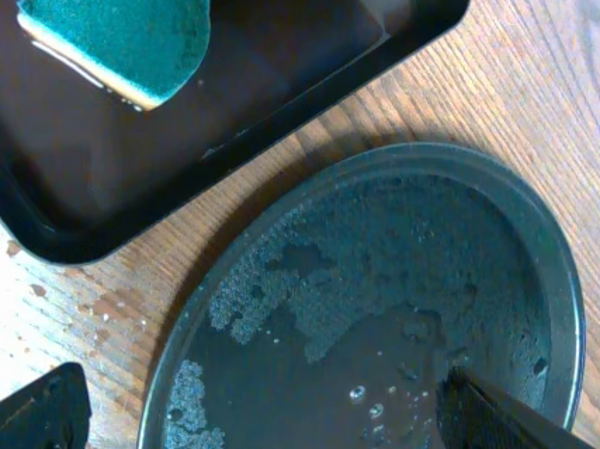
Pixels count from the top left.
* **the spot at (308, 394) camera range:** 28.7 centimetres
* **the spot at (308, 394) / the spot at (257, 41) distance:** 21.3 centimetres
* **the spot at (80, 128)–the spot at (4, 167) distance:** 3.8 centimetres
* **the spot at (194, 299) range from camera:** 23.0 centimetres
